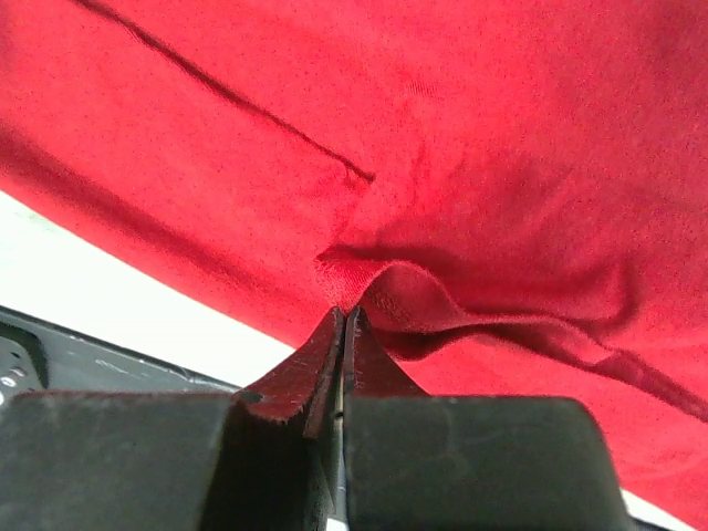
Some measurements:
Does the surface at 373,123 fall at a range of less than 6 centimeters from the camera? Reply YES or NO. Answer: NO
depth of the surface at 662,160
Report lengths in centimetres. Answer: Approx. 12.4 centimeters
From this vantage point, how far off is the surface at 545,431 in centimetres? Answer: Approx. 3.2 centimeters
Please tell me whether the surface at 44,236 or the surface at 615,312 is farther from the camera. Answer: The surface at 44,236
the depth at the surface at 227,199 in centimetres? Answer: Approx. 16.9 centimeters
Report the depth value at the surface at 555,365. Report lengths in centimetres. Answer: Approx. 16.8 centimeters
